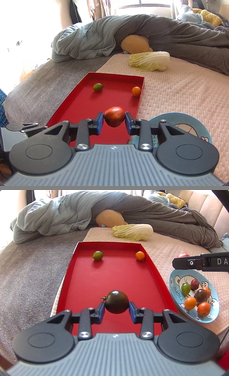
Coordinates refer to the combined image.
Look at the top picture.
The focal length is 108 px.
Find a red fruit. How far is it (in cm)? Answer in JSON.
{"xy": [114, 116], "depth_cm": 13.1}
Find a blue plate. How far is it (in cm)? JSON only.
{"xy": [200, 128], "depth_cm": 19.1}
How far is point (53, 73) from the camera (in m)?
0.642
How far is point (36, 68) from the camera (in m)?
1.325
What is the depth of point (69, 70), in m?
0.610
